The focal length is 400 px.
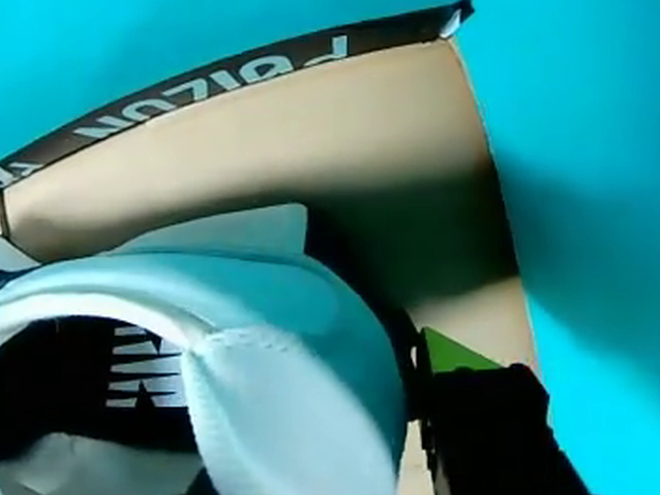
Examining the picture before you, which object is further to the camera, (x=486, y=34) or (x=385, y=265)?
(x=385, y=265)

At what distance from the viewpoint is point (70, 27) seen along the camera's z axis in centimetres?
6.8

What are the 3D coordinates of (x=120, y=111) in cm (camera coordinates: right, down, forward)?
(-8.2, -4.8, 12.9)

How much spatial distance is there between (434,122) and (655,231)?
3.98 inches

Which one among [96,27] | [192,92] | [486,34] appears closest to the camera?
[96,27]

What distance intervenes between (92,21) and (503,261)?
0.533 ft

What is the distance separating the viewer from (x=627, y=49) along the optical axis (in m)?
0.05

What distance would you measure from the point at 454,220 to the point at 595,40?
0.316 feet

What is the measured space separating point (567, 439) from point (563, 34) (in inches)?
6.44

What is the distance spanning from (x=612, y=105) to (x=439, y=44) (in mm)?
97

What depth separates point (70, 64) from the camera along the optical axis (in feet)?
0.28

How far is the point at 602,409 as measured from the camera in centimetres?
10.2

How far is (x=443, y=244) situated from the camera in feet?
0.50

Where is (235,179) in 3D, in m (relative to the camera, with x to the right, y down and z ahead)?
(-0.039, -0.027, 0.155)

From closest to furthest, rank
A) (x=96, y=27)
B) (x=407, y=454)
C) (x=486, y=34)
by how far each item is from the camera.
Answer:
(x=96, y=27), (x=486, y=34), (x=407, y=454)

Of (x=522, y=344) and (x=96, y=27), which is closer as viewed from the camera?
(x=96, y=27)

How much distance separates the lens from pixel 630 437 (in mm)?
85

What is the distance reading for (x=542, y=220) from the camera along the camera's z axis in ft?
0.38

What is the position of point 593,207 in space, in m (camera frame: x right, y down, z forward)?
(0.066, -0.008, 0.083)

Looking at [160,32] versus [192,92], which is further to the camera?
[192,92]

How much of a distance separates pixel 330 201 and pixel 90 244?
118 millimetres

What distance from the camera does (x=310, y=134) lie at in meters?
0.15

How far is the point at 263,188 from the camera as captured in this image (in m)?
0.15
